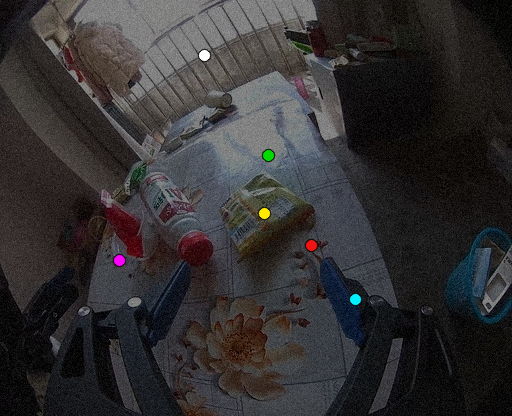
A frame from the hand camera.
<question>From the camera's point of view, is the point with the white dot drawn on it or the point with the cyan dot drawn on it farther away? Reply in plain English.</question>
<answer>In this photo, of the point with the cyan dot drawn on it and the point with the white dot drawn on it, the more distant one is the point with the white dot drawn on it.</answer>
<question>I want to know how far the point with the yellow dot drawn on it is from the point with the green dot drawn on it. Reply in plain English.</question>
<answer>Taking depth into account, the point with the yellow dot drawn on it and the point with the green dot drawn on it are 4.8 in apart.</answer>
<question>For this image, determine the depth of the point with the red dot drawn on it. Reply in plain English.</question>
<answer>The camera sees the point with the red dot drawn on it at a depth of 7.5 in.</answer>
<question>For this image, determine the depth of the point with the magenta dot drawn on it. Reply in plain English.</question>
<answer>In camera coordinates, the point with the magenta dot drawn on it has a depth of 13.1 in.</answer>
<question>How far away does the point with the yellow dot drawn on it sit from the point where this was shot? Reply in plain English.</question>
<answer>The z-distance from the camera to the point with the yellow dot drawn on it is 8.2 in.</answer>
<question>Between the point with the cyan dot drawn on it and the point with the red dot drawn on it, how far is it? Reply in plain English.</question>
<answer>Measured point to point, the point with the red dot drawn on it and the point with the cyan dot drawn on it are 4.6 in apart.</answer>
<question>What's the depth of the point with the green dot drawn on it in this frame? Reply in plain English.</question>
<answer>From the lens, the point with the green dot drawn on it is about 11.5 in away.</answer>
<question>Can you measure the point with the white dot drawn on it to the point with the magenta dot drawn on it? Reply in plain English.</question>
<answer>The actual distance between the point with the white dot drawn on it and the point with the magenta dot drawn on it is close to 79.4 in.</answer>
